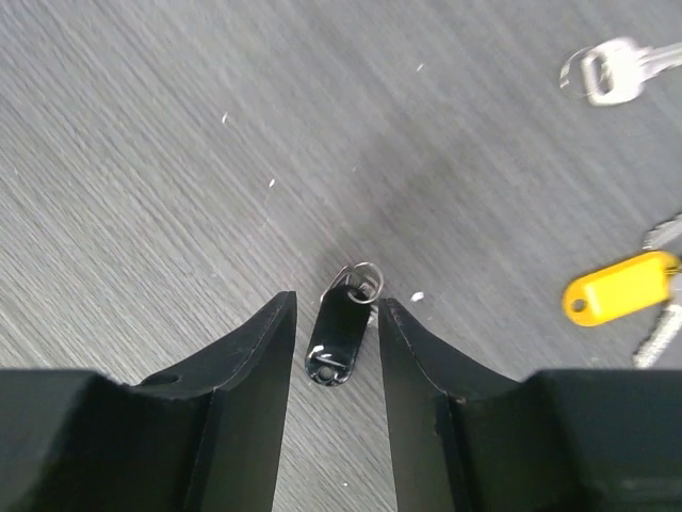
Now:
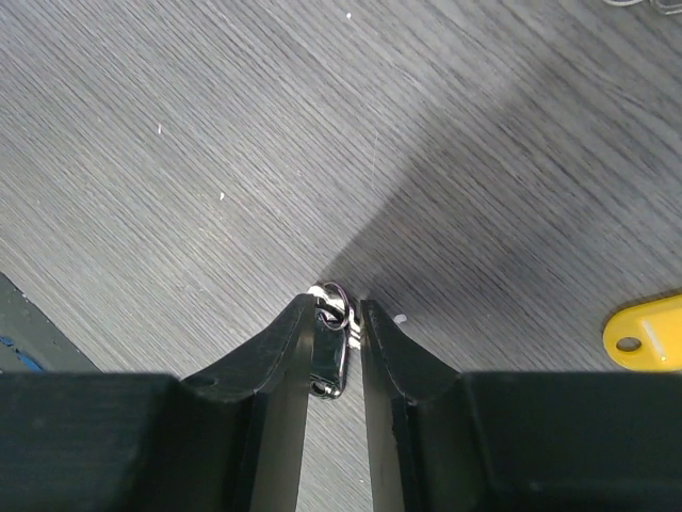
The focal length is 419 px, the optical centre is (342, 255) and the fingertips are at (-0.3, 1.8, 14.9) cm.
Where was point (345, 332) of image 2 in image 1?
[367, 311]
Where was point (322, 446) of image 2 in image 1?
[308, 448]
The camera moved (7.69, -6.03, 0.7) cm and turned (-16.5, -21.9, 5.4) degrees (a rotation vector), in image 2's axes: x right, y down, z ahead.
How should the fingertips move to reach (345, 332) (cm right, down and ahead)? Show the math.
Match in image 1: (367, 311)
Lens distortion: small
Corrected for the turn = (367, 311) rotated by (16.5, 21.9, -5.4) degrees = (542, 176)
Parallax in x = 542 − 345 = 197 px
Pixels from centre = 542 − 342 = 200 px
Depth = (focal length × move right − pixels from centre × move ahead) ÷ parallax = (419 × 7.69 − 200 × 0.7) ÷ 197 = (3222.11 − 140) ÷ 197 = 3082.11 ÷ 197 = 15.6 cm
Right of the camera = (x − centre x) × depth ÷ focal length = (345 − 342) × 15.6 ÷ 419 = 0.1 cm
Down from the camera = (y − centre y) × depth ÷ focal length = (332 − 255) × 15.6 ÷ 419 = 2.9 cm
Offset = (right, down, depth) − fingertips = (0.1, 2.9, 15.6) − (-0.3, 1.8, 14.9) = (0.4, 1.1, 0.7) cm
Would closing now pinch that exact spot? maybe
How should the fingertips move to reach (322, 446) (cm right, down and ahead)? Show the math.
Match in image 1: (308, 448)
Lens distortion: small
Corrected for the turn = (308, 448) rotated by (16.5, 21.9, -5.4) degrees = (481, 315)
Parallax in x = 481 − 322 = 159 px
Pixels from centre = 481 − 342 = 139 px
Depth = (focal length × move right − pixels from centre × move ahead) ÷ parallax = (419 × 7.69 − 139 × 0.7) ÷ 159 = (3222.11 − 97.3) ÷ 159 = 3124.81 ÷ 159 = 19.7 cm
Right of the camera = (x − centre x) × depth ÷ focal length = (322 − 342) × 19.7 ÷ 419 = -0.9 cm
Down from the camera = (y − centre y) × depth ÷ focal length = (446 − 255) × 19.7 ÷ 419 = 9.0 cm
Offset = (right, down, depth) − fingertips = (-0.9, 9.0, 19.7) − (-0.3, 1.8, 14.9) = (-0.6, 7.2, 4.8) cm
Would closing now pinch that exact spot? no
